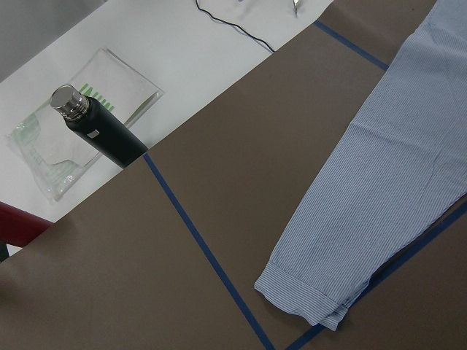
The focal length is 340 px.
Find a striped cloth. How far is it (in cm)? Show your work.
Location: (395, 173)
Endpoints: (343, 134), (449, 205)
Size in pixels = √((449 − 343)² + (205 − 134)²) = 128 px
True size ≈ 17.0 cm
Depth = focal length × true size ÷ size in pixels = 340 × 17.0 ÷ 128 = 45.2 cm
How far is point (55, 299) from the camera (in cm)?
54.8
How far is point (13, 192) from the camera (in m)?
0.823
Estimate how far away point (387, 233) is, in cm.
44.0
